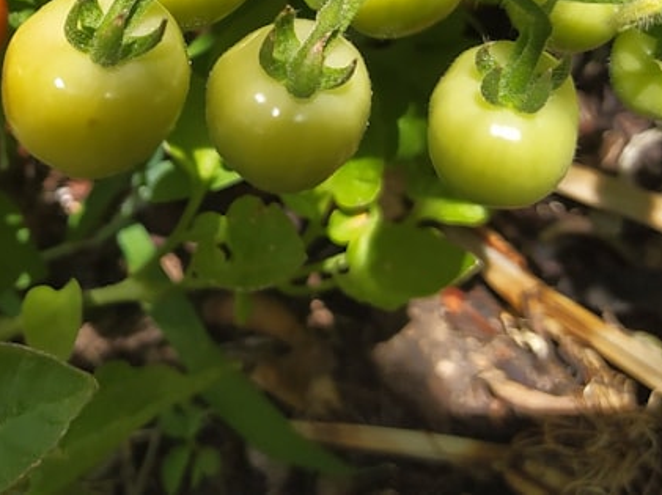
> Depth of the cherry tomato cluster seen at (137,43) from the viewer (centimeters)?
22.5 cm
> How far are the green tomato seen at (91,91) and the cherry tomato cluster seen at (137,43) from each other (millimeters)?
10 mm
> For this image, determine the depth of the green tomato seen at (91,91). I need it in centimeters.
22.8 cm
